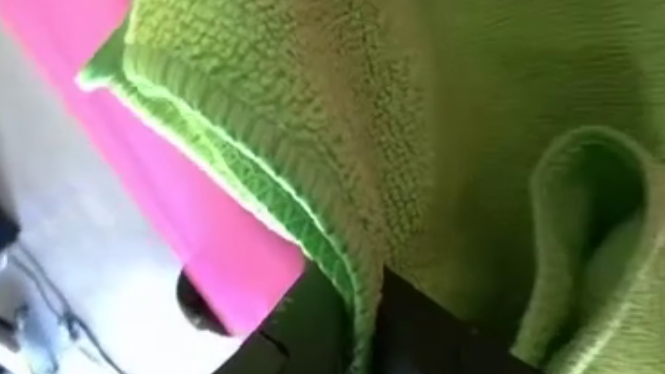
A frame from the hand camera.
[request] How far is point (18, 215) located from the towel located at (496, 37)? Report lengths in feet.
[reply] About 8.3 ft apart.
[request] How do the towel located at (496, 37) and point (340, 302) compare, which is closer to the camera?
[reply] point (340, 302)
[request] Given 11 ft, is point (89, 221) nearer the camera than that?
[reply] Yes.
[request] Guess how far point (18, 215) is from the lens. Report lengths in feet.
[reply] The depth is 7.6 ft.
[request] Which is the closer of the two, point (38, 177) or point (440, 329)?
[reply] Point (440, 329) is in front.
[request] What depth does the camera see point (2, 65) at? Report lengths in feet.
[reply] Roughly 5.8 ft from the viewpoint.
